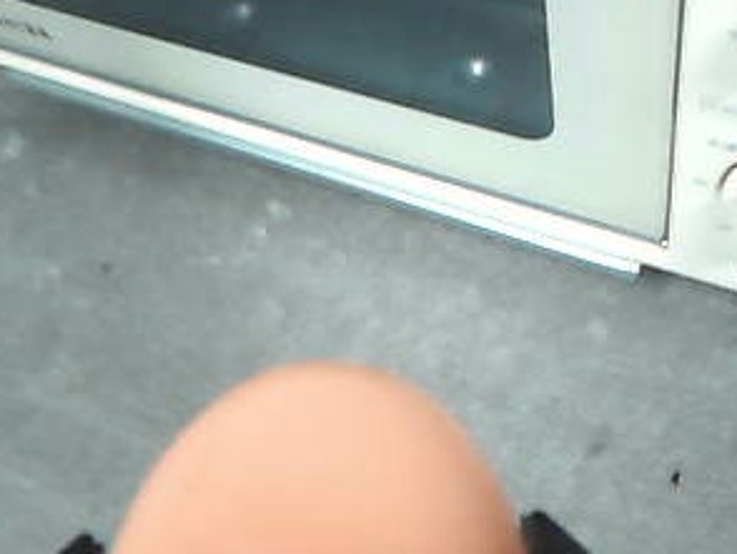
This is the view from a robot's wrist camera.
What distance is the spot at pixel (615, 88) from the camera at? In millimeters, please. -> 295 millimeters
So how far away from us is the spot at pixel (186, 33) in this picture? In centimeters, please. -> 38.6 centimeters
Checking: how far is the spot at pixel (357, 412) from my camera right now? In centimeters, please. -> 9.9 centimeters
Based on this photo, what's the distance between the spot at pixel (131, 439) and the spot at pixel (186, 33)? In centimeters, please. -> 14.1 centimeters
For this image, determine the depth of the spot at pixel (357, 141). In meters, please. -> 0.384 meters
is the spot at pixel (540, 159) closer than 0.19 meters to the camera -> nope
